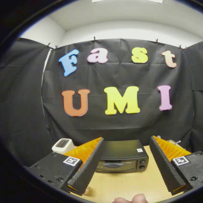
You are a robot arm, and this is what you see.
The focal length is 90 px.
The toaster oven near [121, 156] appears at a camera distance of 39.1 cm.
From where the picture was taken, point [136, 65] is about 85.1 cm away.
Of point [118, 165] and point [161, 83], the one with the larger depth is point [161, 83].
